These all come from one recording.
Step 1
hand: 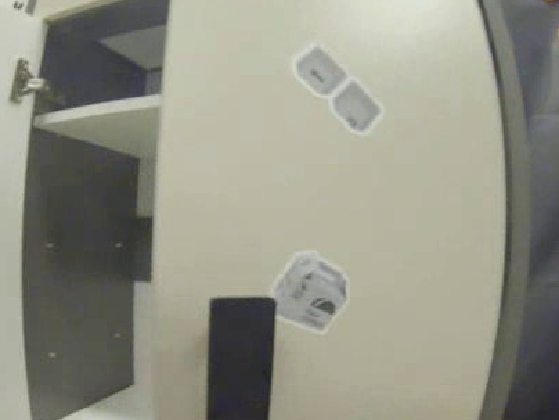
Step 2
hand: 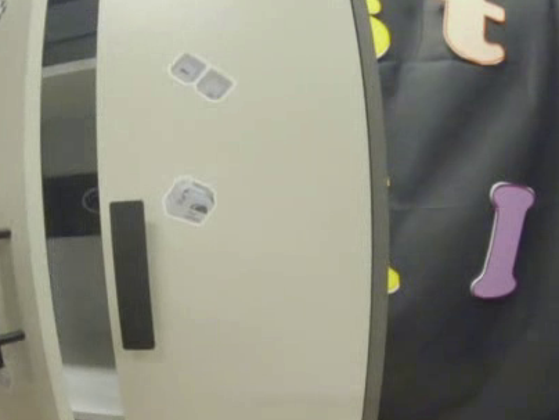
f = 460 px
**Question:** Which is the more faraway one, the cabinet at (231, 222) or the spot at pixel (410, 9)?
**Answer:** It would be the spot at pixel (410, 9).

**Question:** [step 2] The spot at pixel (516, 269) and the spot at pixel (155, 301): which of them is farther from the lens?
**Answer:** The spot at pixel (516, 269), by depth.

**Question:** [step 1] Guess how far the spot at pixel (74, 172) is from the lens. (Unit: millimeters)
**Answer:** It's 541 mm away.

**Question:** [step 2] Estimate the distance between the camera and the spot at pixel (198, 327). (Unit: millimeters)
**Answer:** I'd estimate 389 mm.

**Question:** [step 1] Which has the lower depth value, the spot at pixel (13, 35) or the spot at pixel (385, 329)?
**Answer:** The spot at pixel (385, 329) is in front.

